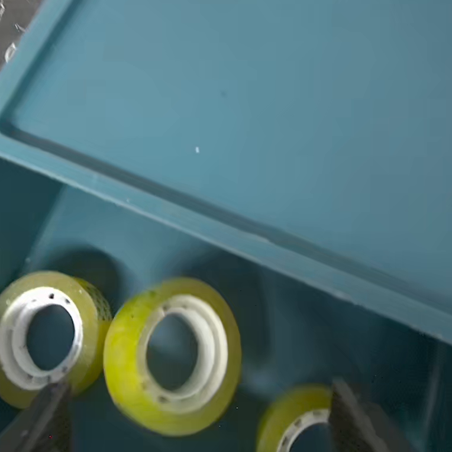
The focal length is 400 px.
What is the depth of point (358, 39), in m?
0.14
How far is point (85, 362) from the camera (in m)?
0.16
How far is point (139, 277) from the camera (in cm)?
17.9
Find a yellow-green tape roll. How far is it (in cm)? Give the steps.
Position in the image: (177, 412)
Edges: (104, 356), (241, 356)
Size in the image = 241 - 104 = 137 px
Real size ≈ 5.0 cm
Depth = focal length · real size / size in the image = 400 · 5.0 / 137 = 14.6 cm
